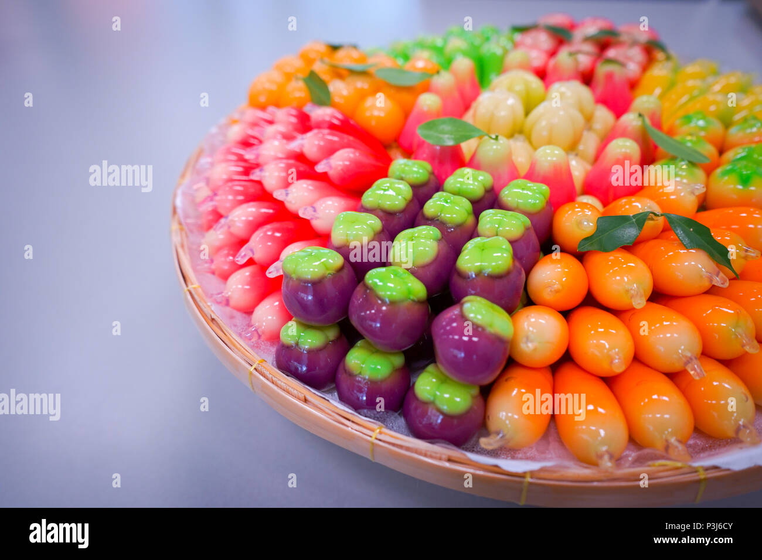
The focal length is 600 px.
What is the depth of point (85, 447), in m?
0.24
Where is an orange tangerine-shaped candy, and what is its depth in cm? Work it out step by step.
Position in the image: (588, 417)
Endpoints: (563, 364), (612, 466)
Apparent size = √((612 − 563)² + (466 − 364)²) = 113 px
True size ≈ 3.2 cm
Distance from the camera = focal length × true size ÷ apparent size = 600 × 3.2 ÷ 113 = 17.0 cm
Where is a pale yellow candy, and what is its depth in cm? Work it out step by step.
Position in the image: (554, 126)
Endpoints: (524, 125), (584, 128)
Apparent size = √((584 − 524)² + (128 − 125)²) = 60 px
True size ≈ 2.5 cm
Distance from the camera = focal length × true size ÷ apparent size = 600 × 2.5 ÷ 60 = 25.0 cm
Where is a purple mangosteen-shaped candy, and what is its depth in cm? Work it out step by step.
Position in the image: (472, 340)
Endpoints: (467, 382), (477, 296)
Apparent size = √((477 − 467)² + (382 − 296)²) = 87 px
True size ≈ 2.4 cm
Distance from the camera = focal length × true size ÷ apparent size = 600 × 2.4 ÷ 87 = 16.6 cm
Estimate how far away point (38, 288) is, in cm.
30.8
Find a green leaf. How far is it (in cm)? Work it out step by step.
Position in the image: (614, 232)
Endpoints: (577, 248), (655, 212)
Apparent size = √((655 − 577)² + (248 − 212)²) = 86 px
True size ≈ 2.7 cm
Distance from the camera = focal length × true size ÷ apparent size = 600 × 2.7 ÷ 86 = 18.8 cm
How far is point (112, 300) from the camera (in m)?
0.31
